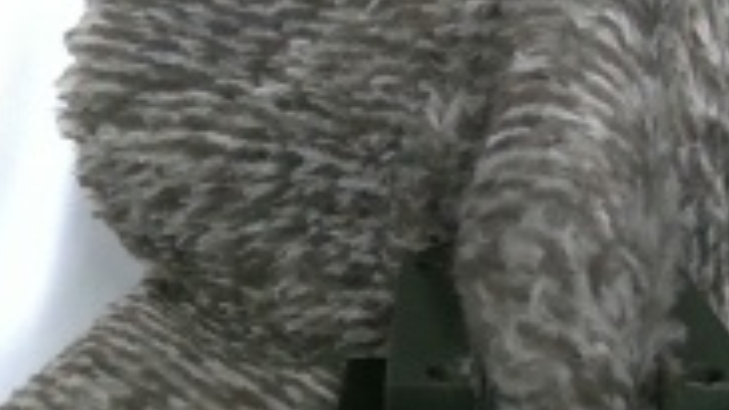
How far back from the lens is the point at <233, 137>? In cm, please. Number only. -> 9.7
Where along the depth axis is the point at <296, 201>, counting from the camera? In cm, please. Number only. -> 9.7
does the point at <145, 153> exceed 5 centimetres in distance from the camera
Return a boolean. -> True
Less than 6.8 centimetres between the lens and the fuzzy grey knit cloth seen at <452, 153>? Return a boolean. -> False
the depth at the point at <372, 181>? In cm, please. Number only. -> 9.6
